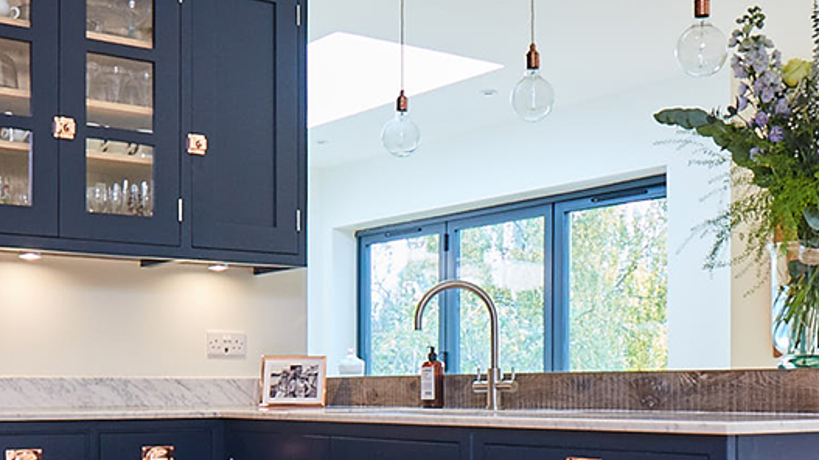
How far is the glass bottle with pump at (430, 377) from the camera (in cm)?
352.9
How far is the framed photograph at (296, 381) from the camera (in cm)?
399.4
